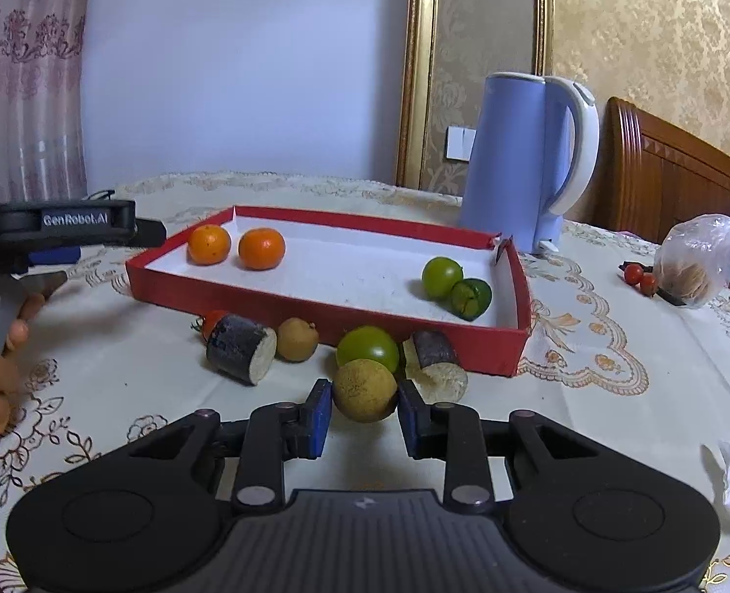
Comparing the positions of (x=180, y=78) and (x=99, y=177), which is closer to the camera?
(x=180, y=78)

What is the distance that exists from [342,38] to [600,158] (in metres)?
0.860

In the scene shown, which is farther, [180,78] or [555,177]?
[180,78]

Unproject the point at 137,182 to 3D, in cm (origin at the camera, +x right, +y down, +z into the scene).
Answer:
(-57.1, -28.9, 75.9)

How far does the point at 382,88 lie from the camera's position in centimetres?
94.8

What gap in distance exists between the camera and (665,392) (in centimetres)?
19.9

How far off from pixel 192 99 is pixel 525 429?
1288 millimetres

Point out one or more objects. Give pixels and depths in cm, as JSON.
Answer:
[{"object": "brown round fruit", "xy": [365, 390], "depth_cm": 12.7}, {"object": "table", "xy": [613, 390], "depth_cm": 20.7}, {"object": "red tray", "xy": [319, 313], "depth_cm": 22.5}]

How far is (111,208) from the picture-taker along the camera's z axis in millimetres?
146

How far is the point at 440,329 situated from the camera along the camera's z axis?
0.210m

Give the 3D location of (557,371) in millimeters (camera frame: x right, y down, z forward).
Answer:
(134, 52, 225)

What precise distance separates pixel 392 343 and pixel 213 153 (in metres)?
1.114

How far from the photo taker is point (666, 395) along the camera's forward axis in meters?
0.196

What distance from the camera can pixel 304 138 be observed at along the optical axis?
1031 millimetres

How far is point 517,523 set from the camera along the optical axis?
46 millimetres

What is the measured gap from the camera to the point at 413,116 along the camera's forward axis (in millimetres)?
883

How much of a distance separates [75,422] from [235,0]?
4.097ft
